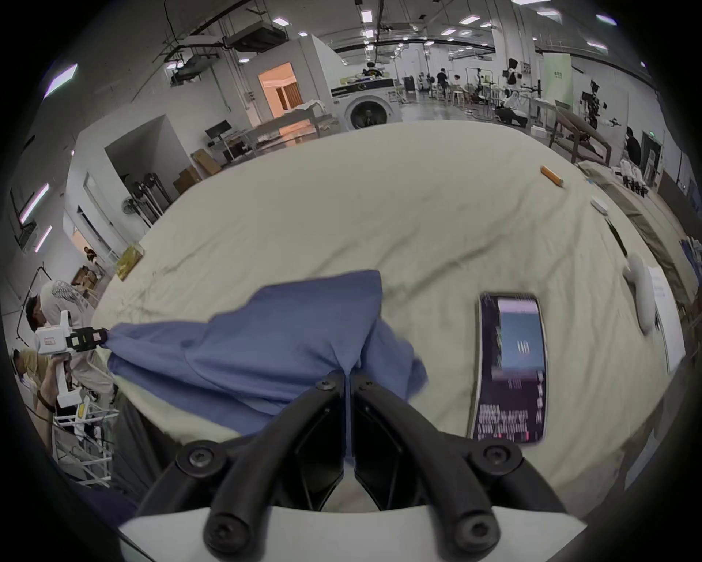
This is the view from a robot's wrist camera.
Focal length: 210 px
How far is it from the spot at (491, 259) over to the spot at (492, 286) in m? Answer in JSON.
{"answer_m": 0.042}
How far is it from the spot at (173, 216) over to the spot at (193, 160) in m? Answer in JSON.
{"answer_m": 5.241}
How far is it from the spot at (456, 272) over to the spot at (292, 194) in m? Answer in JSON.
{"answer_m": 0.404}
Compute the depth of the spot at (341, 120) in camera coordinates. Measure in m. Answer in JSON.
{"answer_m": 1.614}
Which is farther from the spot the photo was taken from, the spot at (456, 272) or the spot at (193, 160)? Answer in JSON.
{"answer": "spot at (193, 160)"}
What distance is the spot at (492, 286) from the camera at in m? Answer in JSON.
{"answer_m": 0.197}
